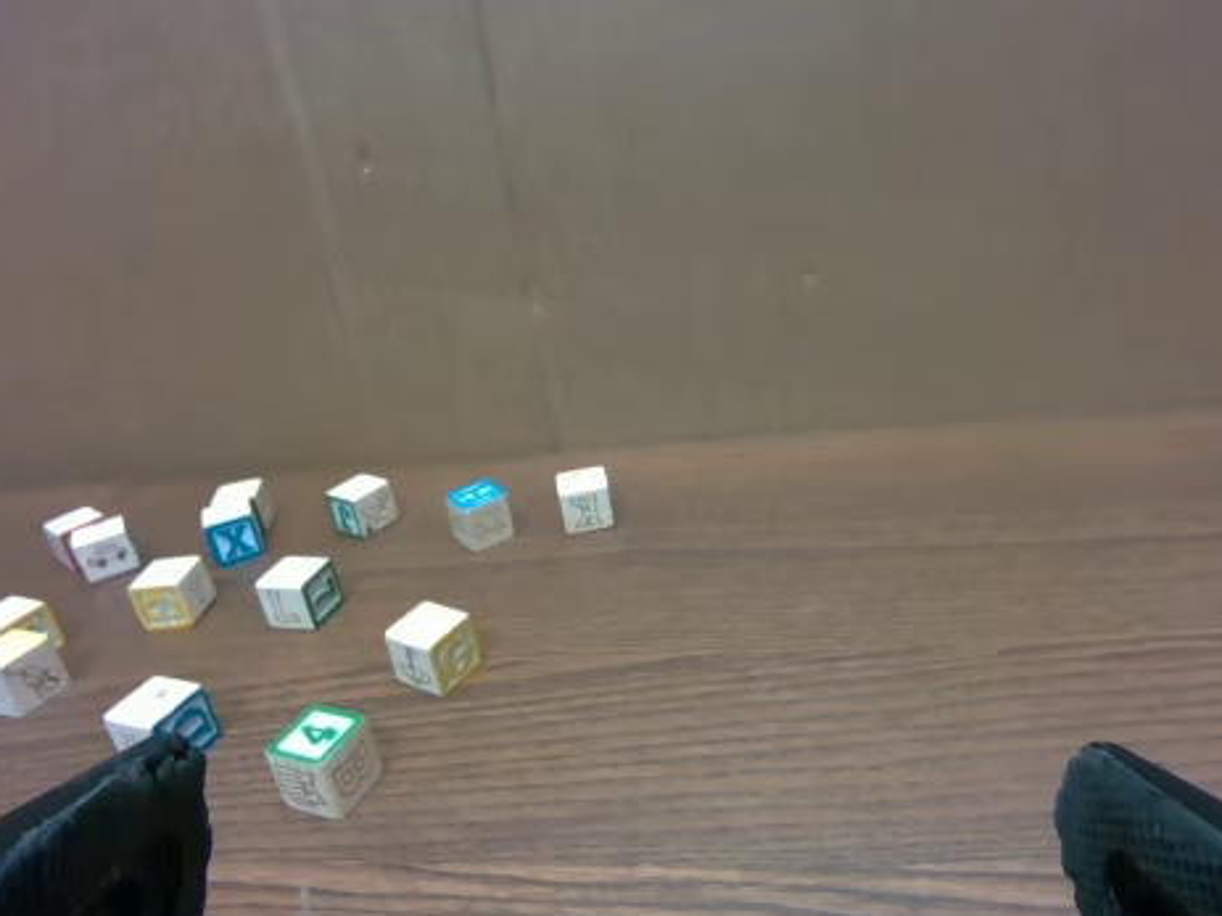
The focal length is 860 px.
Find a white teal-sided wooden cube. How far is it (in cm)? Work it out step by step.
Location: (323, 753)
Endpoints: (287, 801), (365, 723)
Size in the image = √((365 - 287)² + (801 - 723)²) = 110 px
Real size ≈ 4.4 cm
Depth = focal length · real size / size in the image = 860 · 4.4 / 110 = 34.4 cm
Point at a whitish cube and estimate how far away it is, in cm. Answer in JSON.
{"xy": [11, 671], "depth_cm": 42.7}
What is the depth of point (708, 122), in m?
0.55
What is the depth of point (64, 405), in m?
0.70
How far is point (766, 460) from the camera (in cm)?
59.3
